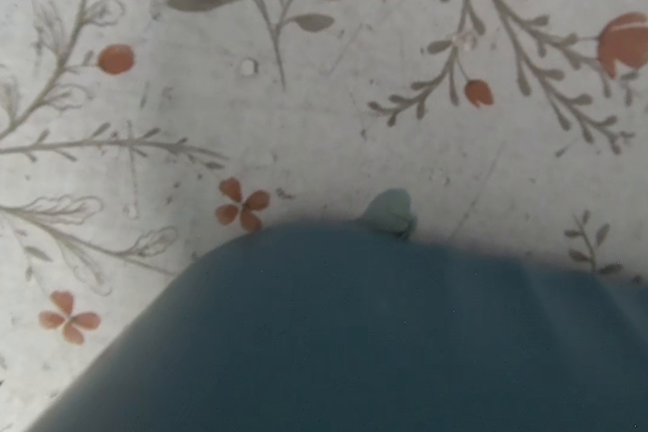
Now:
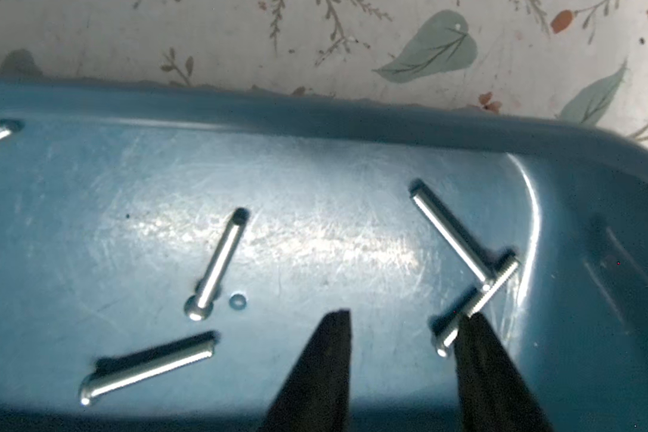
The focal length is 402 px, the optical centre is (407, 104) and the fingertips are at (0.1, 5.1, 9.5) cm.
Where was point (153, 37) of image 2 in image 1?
[568, 196]
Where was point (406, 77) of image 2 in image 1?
out of view
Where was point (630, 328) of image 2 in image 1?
out of view
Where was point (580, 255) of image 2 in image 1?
out of view
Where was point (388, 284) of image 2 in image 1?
out of view
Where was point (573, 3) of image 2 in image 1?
out of view
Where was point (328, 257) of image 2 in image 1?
out of view
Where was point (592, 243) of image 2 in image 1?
out of view
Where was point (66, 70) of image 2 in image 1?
[444, 223]
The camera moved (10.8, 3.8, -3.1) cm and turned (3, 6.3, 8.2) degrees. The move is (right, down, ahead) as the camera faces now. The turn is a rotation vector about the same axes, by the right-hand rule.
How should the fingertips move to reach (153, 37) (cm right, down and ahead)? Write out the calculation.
Same point in image 1: (568, 196)
Lens distortion: small
Without the rotation = (568, 196) rotated by (-3, -6.3, -8.2) degrees = (533, 194)
Shift in x = 533 - 153 = 380 px
Pixels from centre = 533 - 407 = 126 px
Depth = (focal length * move right - pixels from centre * move ahead) / shift = (402 * 10.8 - 126 * (-3.1)) / 380 = (4341.6 - (-390.6)) / 380 = 4732.2 / 380 = 12.5 cm
Right of the camera ≈ -7.9 cm
Down from the camera ≈ -1.9 cm
From the fingertips = (right, down, depth) - fingertips = (-7.9, -1.9, 12.5) - (0.1, 5.1, 9.5) = (-8.0, -7.0, 3.0) cm
Would the fingertips close on that exact spot? no
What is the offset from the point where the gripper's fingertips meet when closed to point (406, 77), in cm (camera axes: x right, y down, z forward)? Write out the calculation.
Same point in image 1: out of view, so can't triangulate
Estimated depth ≈ 13.6 cm
Right of the camera = (x - centre x) * depth / focal length = (406 - 407) * 13.6 / 402 = 0.0 cm
Down from the camera = (y - centre y) * depth / focal length = (77 - 104) * 13.6 / 402 = -0.9 cm
From the fingertips = (right, down, depth) - fingertips = (0.0, -0.9, 13.6) - (0.1, 5.1, 9.5) = (-0.1, -6.0, 4.1) cm
Would the fingertips close on that exact spot? no
